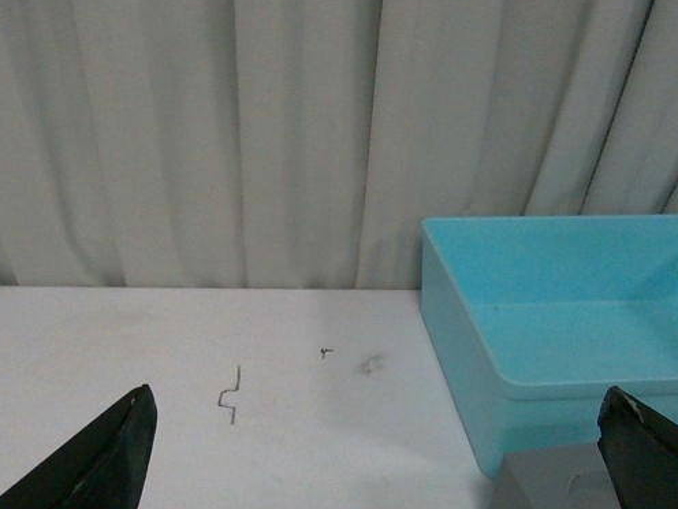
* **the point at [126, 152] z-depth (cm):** 49.8
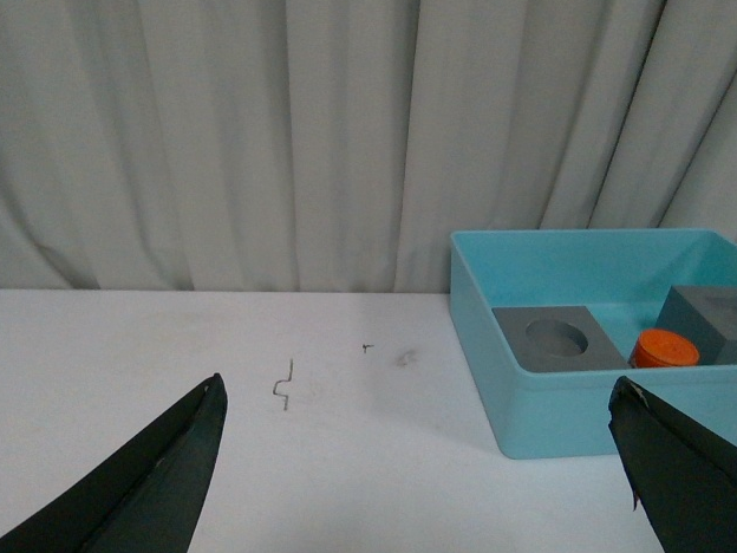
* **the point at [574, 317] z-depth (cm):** 42.5
